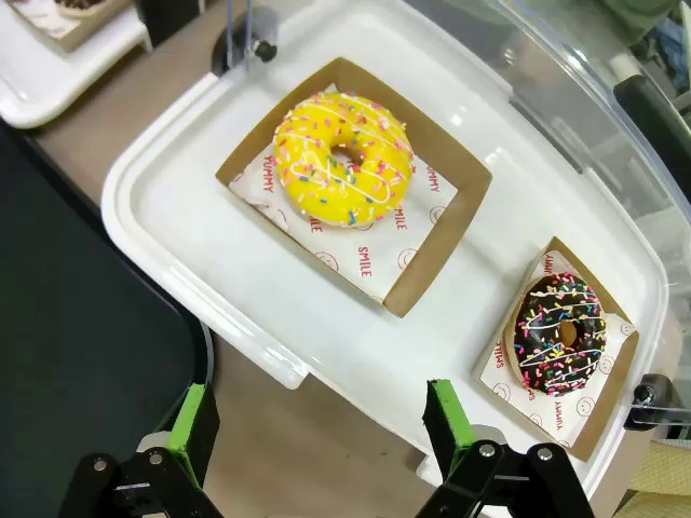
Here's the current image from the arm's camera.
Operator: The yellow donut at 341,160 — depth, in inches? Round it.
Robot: roughly 10 in
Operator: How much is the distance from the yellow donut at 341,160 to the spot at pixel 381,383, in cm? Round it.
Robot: roughly 15 cm
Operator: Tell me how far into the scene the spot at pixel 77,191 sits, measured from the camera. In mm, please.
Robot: roughly 225 mm
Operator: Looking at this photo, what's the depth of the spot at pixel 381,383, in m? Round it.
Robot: roughly 0.25 m
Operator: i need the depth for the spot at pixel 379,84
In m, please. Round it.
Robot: roughly 0.26 m
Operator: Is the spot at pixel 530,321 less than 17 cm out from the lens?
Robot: no
